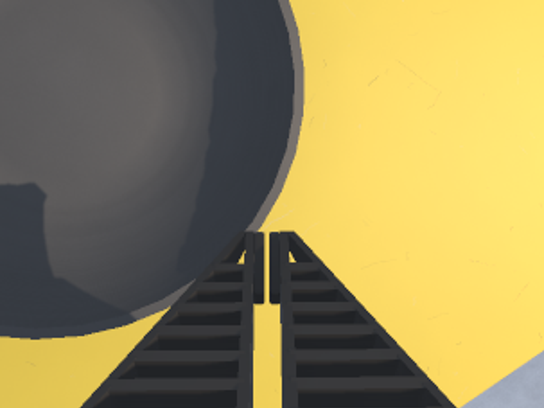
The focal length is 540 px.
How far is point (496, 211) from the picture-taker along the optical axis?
0.209 metres

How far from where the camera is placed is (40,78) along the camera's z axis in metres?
0.161

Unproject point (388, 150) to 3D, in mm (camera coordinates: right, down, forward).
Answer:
(43, -20, 195)

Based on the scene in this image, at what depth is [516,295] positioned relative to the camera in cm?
21.7

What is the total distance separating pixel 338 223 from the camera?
19.5 cm

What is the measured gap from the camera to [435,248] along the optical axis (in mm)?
205

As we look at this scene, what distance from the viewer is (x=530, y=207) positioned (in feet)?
0.696

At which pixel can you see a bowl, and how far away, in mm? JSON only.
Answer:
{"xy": [20, 72], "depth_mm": 159}

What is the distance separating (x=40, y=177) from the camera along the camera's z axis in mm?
166

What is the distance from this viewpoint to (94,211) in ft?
0.557
